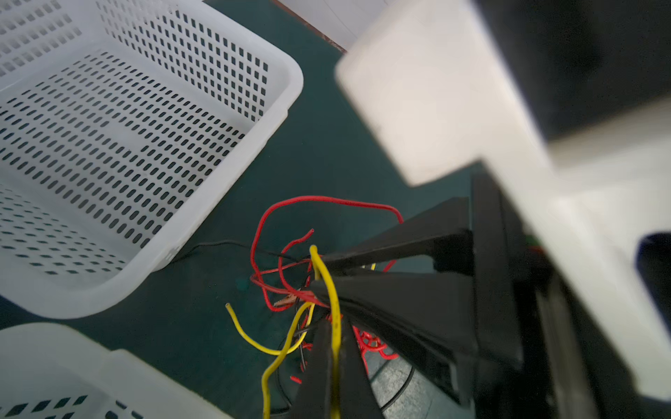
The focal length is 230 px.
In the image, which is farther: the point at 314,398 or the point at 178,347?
the point at 178,347

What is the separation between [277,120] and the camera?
0.698 feet

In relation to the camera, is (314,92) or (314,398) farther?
(314,92)

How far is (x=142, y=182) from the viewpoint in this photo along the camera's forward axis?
26.4 centimetres

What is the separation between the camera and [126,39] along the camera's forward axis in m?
0.312

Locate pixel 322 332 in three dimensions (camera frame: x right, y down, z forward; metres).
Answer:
(-0.003, 0.044, 0.085)

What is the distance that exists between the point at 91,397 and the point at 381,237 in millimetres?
251

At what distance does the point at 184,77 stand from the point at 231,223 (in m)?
0.201

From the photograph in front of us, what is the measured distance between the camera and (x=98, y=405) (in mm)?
184

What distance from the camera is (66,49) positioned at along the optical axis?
30.2 centimetres

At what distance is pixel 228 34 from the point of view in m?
0.251

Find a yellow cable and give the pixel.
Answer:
[323,268]

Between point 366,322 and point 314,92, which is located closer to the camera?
point 366,322

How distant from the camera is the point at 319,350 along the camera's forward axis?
79 millimetres

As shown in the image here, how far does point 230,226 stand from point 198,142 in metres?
0.111

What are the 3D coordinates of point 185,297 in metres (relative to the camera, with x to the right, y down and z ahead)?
(-0.145, 0.090, 0.233)

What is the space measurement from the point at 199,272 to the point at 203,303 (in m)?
0.029

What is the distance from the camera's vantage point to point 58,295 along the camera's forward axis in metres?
0.132
